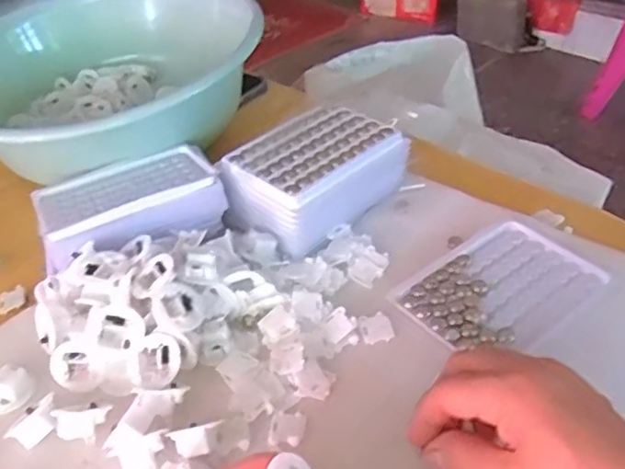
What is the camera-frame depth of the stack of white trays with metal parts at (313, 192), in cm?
48.8
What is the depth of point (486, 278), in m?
0.416
